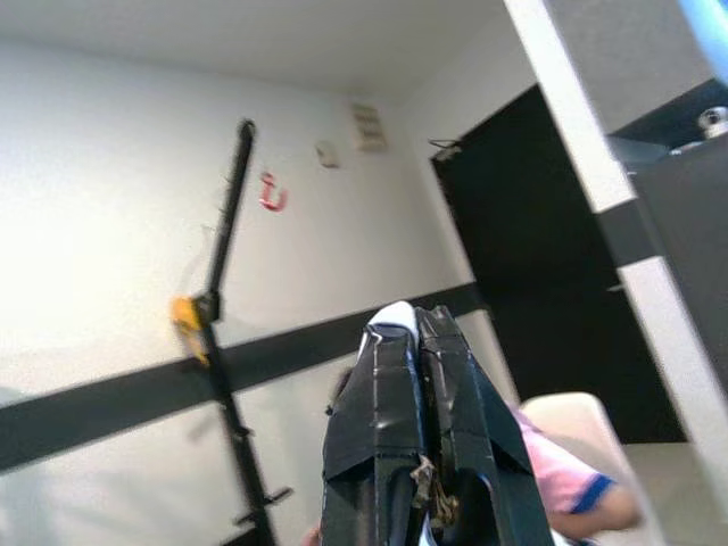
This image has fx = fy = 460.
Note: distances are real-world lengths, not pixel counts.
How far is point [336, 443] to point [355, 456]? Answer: 6 millimeters
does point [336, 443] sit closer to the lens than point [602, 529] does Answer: yes
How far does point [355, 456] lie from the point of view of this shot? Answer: 67 millimeters
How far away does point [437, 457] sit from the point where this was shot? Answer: 69 millimeters
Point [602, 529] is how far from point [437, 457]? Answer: 926 millimeters
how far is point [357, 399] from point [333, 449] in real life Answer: 8 millimeters
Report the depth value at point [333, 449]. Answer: 72 millimeters
